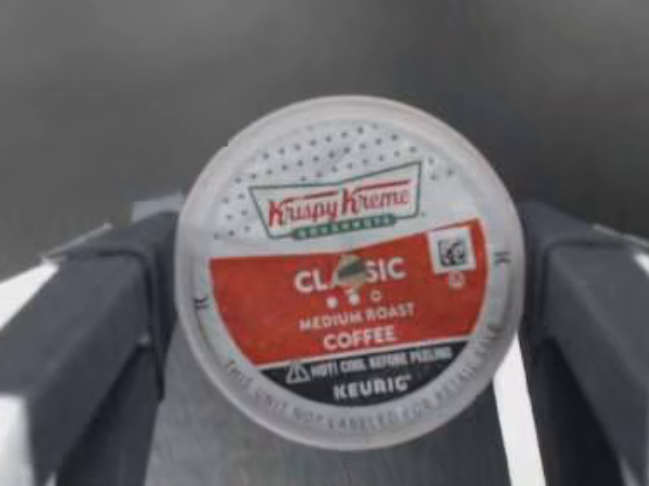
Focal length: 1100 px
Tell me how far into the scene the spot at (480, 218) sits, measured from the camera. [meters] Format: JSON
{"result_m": 0.12}
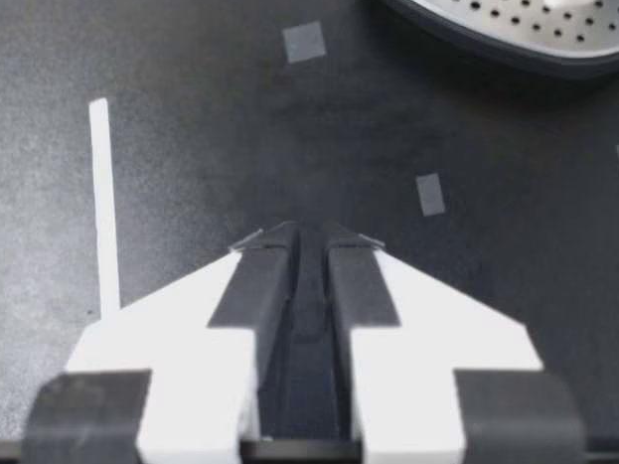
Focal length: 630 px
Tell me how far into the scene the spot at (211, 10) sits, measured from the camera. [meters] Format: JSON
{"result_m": 0.32}
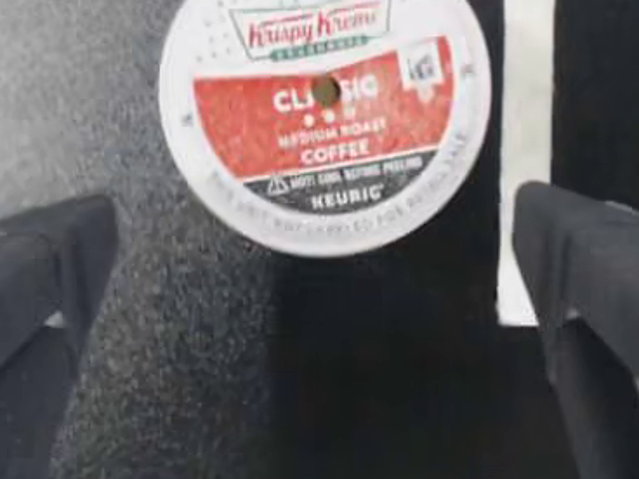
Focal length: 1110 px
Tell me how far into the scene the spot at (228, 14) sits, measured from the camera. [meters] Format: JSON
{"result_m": 0.18}
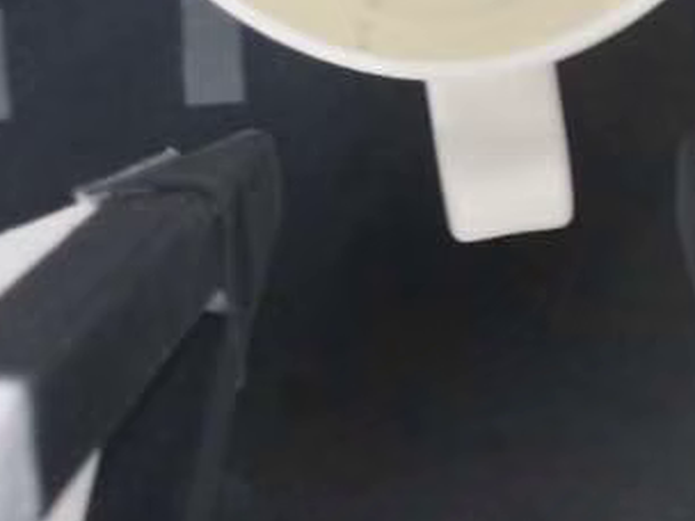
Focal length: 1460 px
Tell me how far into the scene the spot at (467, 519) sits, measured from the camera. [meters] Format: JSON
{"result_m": 0.26}
